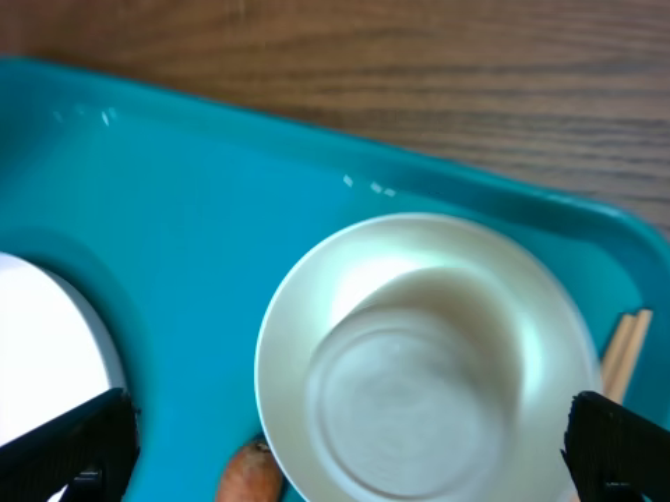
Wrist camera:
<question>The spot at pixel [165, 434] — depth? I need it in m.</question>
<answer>It's 0.248 m away.</answer>
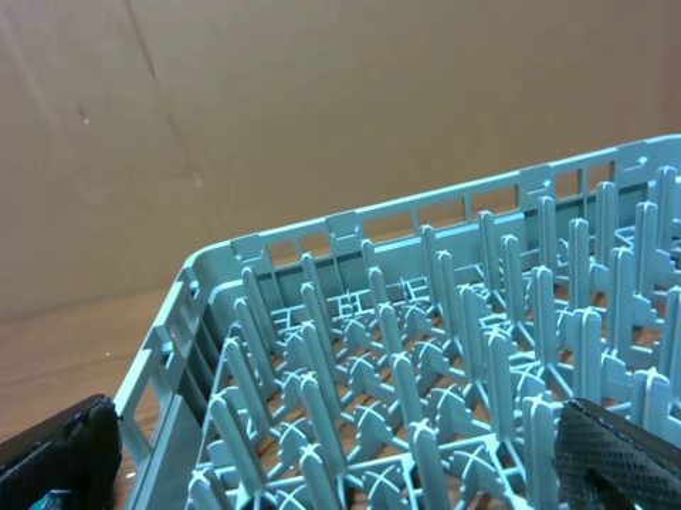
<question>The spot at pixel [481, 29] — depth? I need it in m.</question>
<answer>It's 0.523 m away.</answer>
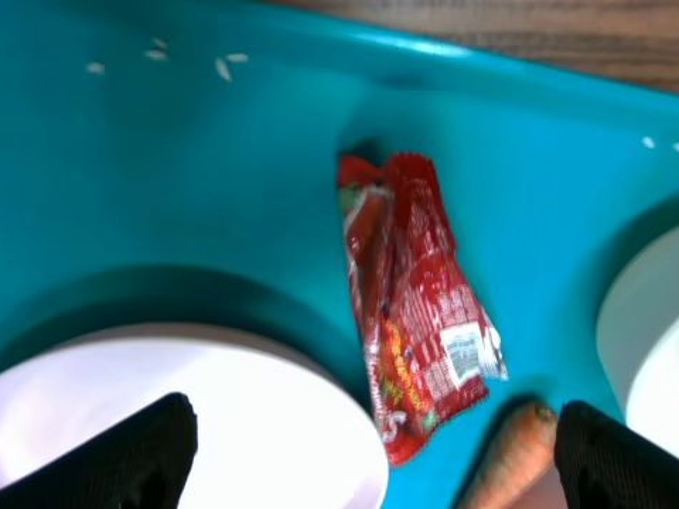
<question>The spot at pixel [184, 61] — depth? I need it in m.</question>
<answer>It's 0.143 m away.</answer>
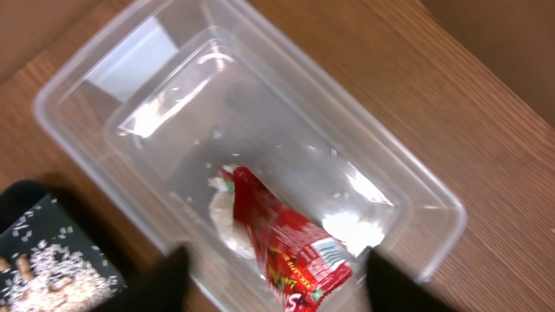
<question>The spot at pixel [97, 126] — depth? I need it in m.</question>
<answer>It's 0.306 m away.</answer>
